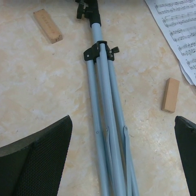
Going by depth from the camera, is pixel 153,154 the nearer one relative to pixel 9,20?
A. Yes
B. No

A. Yes

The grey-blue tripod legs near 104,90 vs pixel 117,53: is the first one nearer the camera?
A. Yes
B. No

A. Yes

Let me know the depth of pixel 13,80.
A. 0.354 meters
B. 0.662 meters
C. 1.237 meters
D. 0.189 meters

A. 0.354 meters

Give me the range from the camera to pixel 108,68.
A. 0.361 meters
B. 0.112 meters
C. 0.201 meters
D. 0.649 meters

A. 0.361 meters

